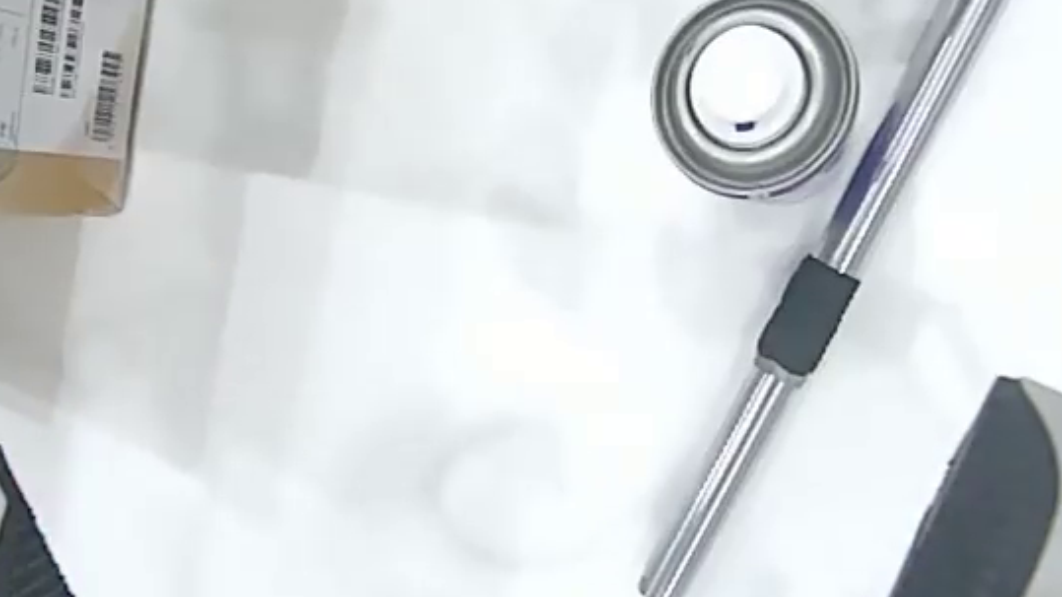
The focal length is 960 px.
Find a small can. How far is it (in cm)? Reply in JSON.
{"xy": [753, 87], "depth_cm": 19.4}
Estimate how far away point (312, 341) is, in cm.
37.0
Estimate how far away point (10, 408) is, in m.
0.430
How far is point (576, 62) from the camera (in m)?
0.314
